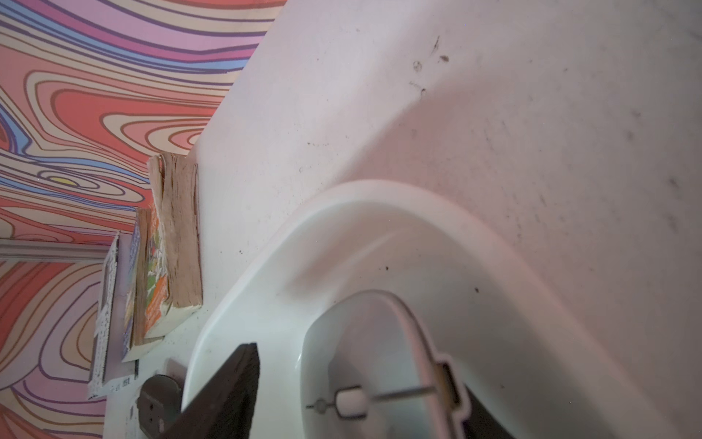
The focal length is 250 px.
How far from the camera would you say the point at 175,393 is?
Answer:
Around 10 in.
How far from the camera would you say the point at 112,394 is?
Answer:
Around 20 in.
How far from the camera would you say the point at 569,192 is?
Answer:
Around 3 in.
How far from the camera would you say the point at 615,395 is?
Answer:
Around 3 in.
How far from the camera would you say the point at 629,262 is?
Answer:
Around 3 in.
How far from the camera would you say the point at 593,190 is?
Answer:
Around 3 in.
